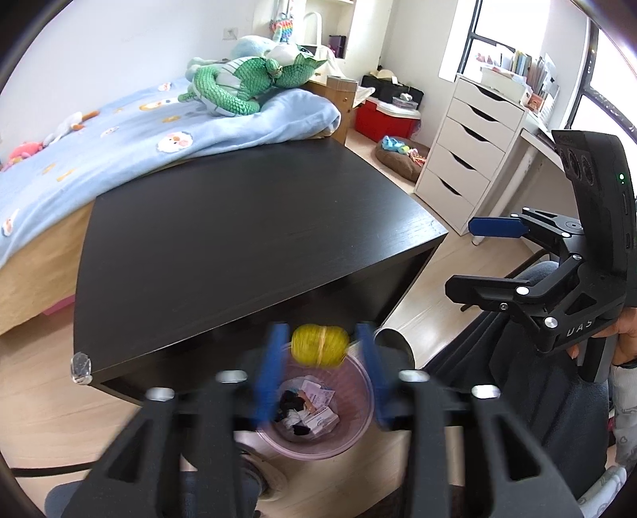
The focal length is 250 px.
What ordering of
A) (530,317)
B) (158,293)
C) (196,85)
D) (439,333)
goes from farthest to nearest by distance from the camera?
(439,333)
(196,85)
(158,293)
(530,317)

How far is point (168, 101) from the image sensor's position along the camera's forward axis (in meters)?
0.738

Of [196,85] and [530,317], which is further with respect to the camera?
[196,85]

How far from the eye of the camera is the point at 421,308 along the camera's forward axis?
29.61 inches

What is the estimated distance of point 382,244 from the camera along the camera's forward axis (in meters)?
0.339

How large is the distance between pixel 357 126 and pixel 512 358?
73.13 inches

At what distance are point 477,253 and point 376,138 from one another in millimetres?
1089

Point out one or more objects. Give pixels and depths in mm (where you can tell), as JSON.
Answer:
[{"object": "red box", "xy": [384, 117], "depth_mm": 1394}, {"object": "pink trash bin", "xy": [360, 414]}]

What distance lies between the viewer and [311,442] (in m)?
0.430

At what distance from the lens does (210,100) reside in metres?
0.431

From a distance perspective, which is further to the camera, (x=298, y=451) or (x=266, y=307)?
(x=298, y=451)

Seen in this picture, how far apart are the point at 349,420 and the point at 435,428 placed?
474mm

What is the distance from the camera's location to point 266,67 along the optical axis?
1.499ft

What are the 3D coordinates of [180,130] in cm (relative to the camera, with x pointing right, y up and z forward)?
(-33.0, 32.5, 43.4)

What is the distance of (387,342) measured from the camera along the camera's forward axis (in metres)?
0.609

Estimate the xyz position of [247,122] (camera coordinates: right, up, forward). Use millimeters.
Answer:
(-173, 345, 478)

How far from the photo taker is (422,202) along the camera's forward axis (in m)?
1.156

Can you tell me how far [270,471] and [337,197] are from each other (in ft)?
1.795
